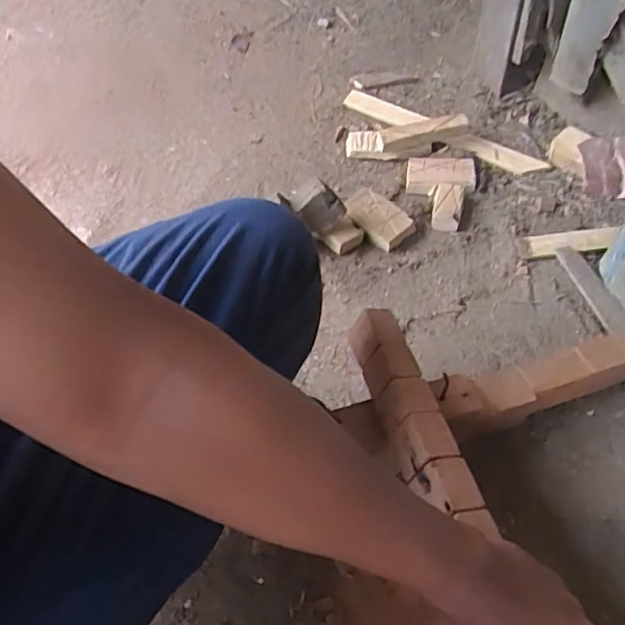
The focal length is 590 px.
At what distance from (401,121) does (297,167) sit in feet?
0.562

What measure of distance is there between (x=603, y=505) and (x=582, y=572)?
67mm

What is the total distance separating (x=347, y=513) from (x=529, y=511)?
35.3 cm

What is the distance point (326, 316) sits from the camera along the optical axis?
69.5 cm

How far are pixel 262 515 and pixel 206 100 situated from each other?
85.2 centimetres

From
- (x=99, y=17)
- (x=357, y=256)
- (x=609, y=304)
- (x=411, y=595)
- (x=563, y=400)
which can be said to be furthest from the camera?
(x=99, y=17)

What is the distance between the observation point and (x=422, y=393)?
18.59 inches

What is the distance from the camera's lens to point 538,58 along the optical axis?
85.7 cm

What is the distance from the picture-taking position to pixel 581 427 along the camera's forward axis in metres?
0.599

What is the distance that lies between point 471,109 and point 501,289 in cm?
34.2

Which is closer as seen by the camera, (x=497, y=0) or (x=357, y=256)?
(x=357, y=256)

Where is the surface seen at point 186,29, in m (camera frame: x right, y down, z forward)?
(-0.243, -0.545, 1.137)

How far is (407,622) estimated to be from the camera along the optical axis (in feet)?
1.617

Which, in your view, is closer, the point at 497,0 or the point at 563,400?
the point at 563,400

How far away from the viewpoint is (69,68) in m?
1.079

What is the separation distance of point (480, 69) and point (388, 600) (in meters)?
0.776

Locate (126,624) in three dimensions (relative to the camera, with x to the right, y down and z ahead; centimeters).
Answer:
(-12.6, 21.0, 39.8)

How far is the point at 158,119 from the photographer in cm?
94.6

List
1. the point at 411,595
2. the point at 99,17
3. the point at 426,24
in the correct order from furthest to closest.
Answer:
the point at 99,17, the point at 426,24, the point at 411,595

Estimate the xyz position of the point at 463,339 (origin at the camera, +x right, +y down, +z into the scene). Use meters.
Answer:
(0.173, 0.030, 0.675)

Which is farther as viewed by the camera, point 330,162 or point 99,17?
point 99,17

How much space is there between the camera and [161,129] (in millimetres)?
925

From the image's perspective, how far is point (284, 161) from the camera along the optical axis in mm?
874
